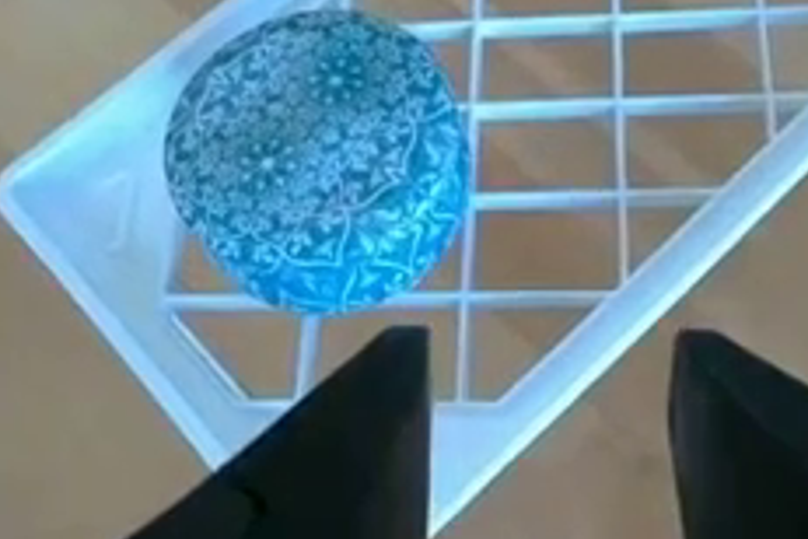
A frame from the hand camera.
Do you know how wide the blue patterned bowl is in centimeters?
Best guess: 6.0 cm.
How far off is the blue patterned bowl from whoever took this picture in centimeters?
22.8 cm, roughly.
